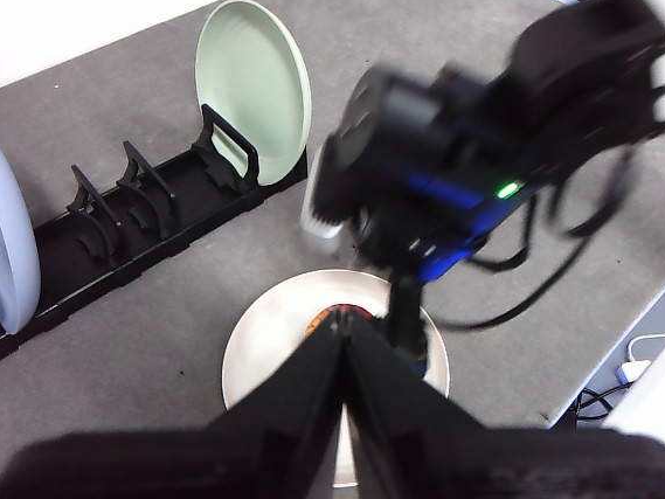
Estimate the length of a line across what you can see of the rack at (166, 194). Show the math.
Real size: about 13.2 cm
Edge pixels: (72, 166), (138, 276)
Apparent size = sqrt((138 - 72)^2 + (276 - 166)^2) = 128 px
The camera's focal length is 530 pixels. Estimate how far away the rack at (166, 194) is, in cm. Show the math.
Distance = focal length * real size / apparent size = 530 * 13.2 / 128 = 54.7 cm
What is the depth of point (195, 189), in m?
0.63
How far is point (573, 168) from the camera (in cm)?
27.1
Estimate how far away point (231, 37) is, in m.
0.61
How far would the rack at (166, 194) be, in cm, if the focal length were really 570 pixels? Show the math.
Distance = focal length * real size / apparent size = 570 * 13.2 / 128 = 58.8 cm
